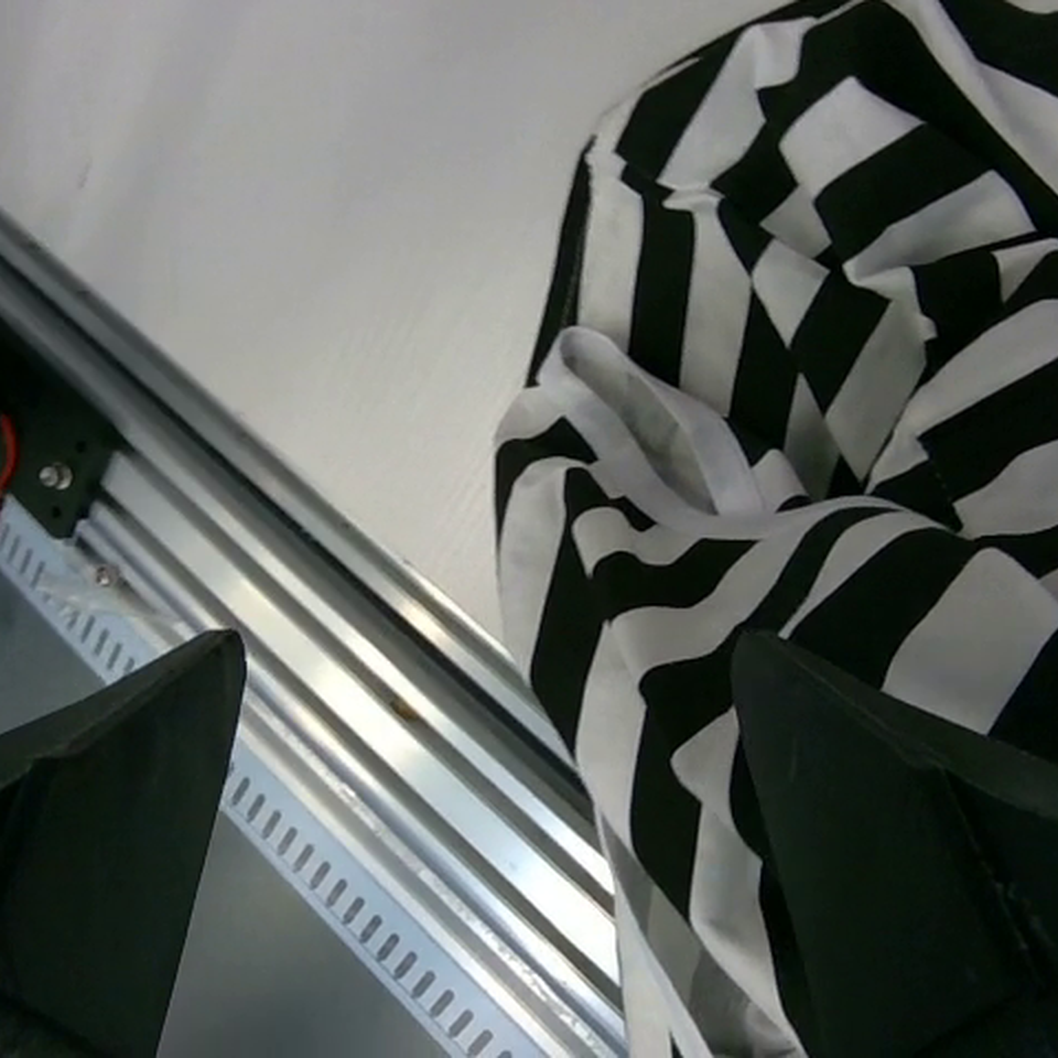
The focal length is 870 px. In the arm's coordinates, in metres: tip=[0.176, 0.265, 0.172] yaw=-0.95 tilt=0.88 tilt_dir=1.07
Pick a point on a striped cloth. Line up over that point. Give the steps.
Striped cloth: at (856, 397)
Going straight down, the gripper lands at: (639, 583)
Offset right in the picture: about 0.045 m
Offset up in the picture: about 0.048 m
Picture right, in the arm's axes = (cos(yaw), sin(yaw)) = (cos(-0.95), sin(-0.95)) = (0.582, -0.813)
Picture up, in the arm's axes = (-sin(yaw), cos(yaw)) = (0.813, 0.582)
Move = offset right * picture right + offset up * picture up = 0.045 * (0.582, -0.813) + 0.048 * (0.813, 0.582) = (0.065, -0.009) m
Target = tip + move = (0.176, 0.265) + (0.065, -0.009) = (0.241, 0.256) m
Distance to move = sqrt(0.065^2 + (-0.009)^2) = 0.066 m
Lined up to begin with (within 0.02 m)? 0.066 >= 0.02, so no
